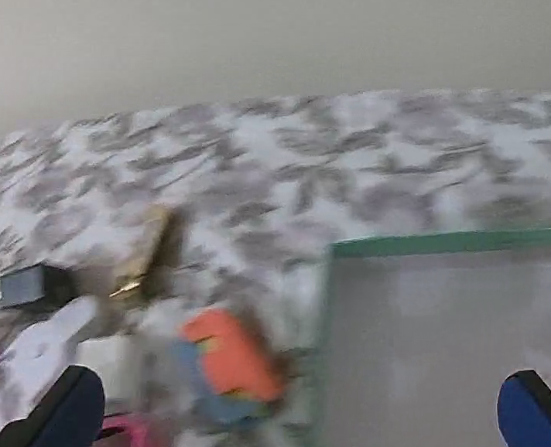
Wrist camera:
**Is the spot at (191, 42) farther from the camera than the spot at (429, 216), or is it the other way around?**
spot at (191, 42)

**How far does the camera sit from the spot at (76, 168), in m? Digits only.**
0.44

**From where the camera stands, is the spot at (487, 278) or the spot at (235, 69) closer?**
spot at (487, 278)

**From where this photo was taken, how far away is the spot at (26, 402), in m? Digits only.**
0.28

